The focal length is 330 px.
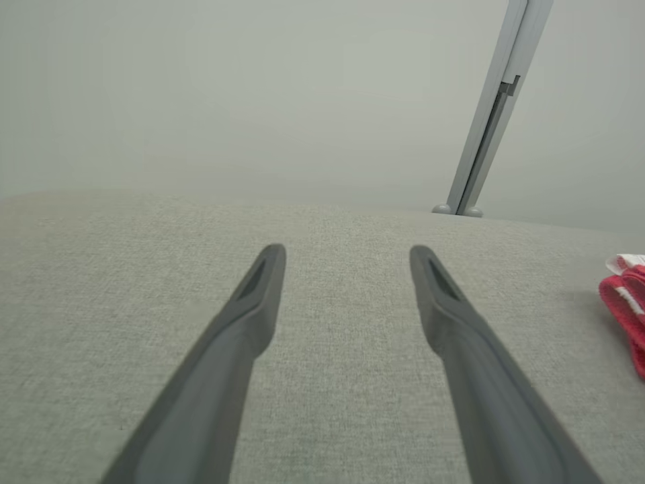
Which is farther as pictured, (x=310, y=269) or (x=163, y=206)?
(x=163, y=206)

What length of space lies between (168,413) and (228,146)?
638mm

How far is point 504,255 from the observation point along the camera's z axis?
0.301 m

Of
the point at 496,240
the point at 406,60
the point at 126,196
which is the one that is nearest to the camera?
the point at 496,240

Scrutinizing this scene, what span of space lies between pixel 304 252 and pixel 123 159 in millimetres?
560

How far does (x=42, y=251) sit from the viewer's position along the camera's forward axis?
279mm

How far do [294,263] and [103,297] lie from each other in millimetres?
131

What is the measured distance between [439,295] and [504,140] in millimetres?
647

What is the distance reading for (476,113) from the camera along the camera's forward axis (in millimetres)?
577

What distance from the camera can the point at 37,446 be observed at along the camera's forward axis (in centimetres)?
15.6

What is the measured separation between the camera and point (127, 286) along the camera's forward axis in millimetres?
243

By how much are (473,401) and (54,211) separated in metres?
0.405

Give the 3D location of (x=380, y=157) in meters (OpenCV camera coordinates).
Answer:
(0.115, -0.167, 0.635)

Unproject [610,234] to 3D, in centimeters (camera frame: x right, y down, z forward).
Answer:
(35.1, -0.9, 36.1)

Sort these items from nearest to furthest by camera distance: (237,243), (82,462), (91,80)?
1. (82,462)
2. (237,243)
3. (91,80)

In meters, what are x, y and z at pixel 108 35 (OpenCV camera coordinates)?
(-0.350, -0.339, 0.552)

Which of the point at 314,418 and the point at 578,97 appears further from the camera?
the point at 578,97

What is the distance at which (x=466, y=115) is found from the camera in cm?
58.0

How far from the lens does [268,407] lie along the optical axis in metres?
0.173

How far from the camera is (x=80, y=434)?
16.1 centimetres

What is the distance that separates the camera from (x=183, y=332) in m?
0.211

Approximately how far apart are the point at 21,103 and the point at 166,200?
502 millimetres

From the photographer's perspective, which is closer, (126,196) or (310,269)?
(310,269)
